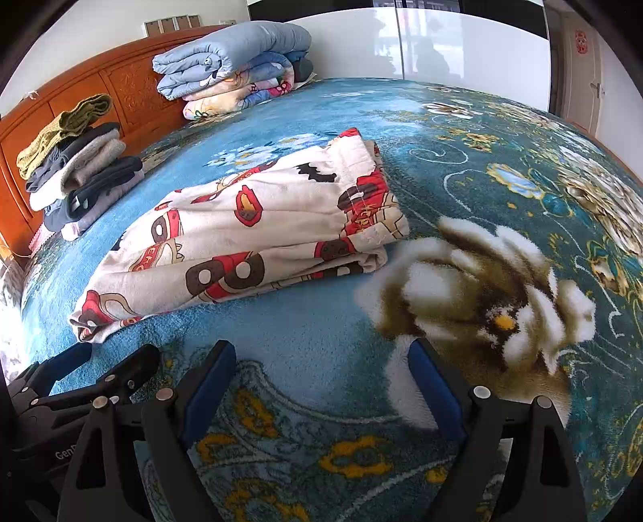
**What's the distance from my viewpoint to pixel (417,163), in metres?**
0.252

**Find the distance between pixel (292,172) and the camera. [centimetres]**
17.2

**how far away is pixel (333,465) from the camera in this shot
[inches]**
3.0

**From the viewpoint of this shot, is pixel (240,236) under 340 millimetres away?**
yes

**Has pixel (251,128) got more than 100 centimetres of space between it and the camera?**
no

